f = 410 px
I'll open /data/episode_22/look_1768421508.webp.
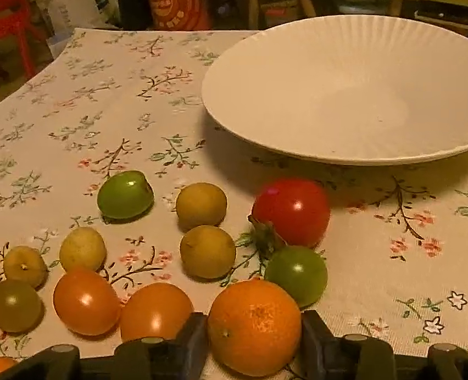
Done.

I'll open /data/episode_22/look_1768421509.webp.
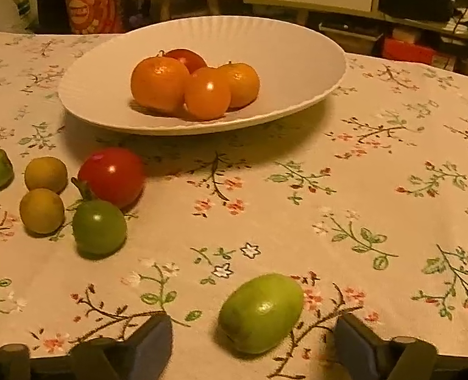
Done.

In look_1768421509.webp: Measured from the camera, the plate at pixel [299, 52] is 325 mm away.
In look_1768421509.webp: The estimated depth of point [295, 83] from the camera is 296 mm.
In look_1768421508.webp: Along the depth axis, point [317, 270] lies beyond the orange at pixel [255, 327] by 27 mm.
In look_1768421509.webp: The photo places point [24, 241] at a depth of 212 mm.
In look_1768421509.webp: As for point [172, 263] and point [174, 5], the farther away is point [174, 5].
